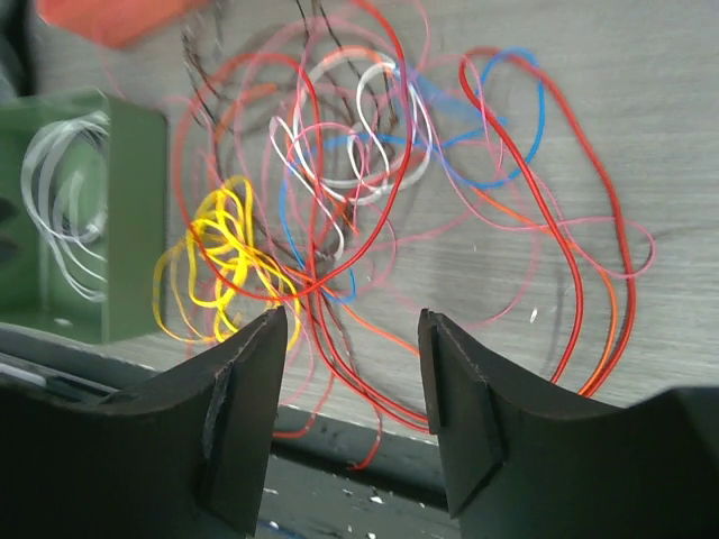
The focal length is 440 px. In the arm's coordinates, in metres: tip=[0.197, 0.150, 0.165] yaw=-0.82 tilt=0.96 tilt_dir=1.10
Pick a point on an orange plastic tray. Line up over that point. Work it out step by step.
Orange plastic tray: pixel (114, 23)
Spot straight below the gripper: (458, 297)
Offset right in the image: about -0.273 m
Offset up in the image: about 0.219 m
Image right, in the arm's axes = (cos(yaw), sin(yaw)) = (cos(-0.82), sin(-0.82)) = (0.682, -0.731)
Image up, in the arm's axes = (-sin(yaw), cos(yaw)) = (0.731, 0.682)
Move = offset right * image right + offset up * image up = -0.273 * (0.682, -0.731) + 0.219 * (0.731, 0.682) = (-0.026, 0.349) m
Goal = tip + move = (0.197, 0.150) + (-0.026, 0.349) = (0.171, 0.499) m
Distance to move = sqrt((-0.026)^2 + 0.349^2) = 0.350 m
Lined up before moving (within 0.02 m)? 0.350 >= 0.02, so no
